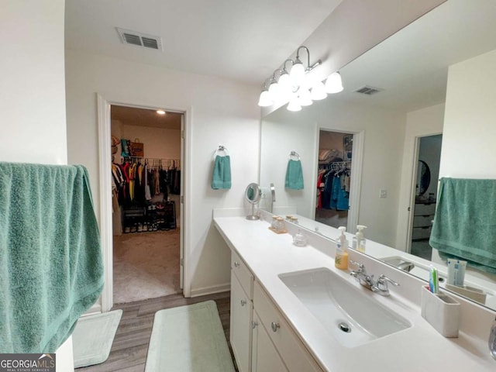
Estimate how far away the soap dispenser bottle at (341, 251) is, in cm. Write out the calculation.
Opposite edges: (341, 226), (341, 270)
Physical span ≈ 24.8 cm
Span in the image = 270 − 226 = 44 px
Focal length ≈ 200 px
Distance from the camera = focal length × physical span / span in the image = 200 × 24.8 / 44 = 112.7 cm
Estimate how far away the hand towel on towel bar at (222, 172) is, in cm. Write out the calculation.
Opposite edges: (221, 155), (221, 189)
Physical span ≈ 37.7 cm
Span in the image = 189 − 155 = 34 px
Distance from the camera = focal length × physical span / span in the image = 200 × 37.7 / 34 = 221.8 cm
